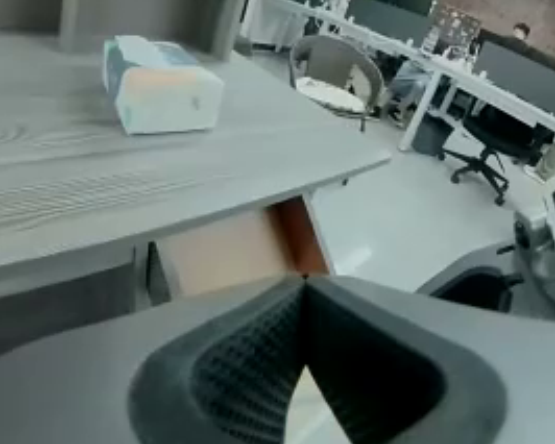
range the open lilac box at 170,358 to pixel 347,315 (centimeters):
not found
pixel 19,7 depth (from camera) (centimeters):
32
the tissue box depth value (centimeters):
24
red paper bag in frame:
no
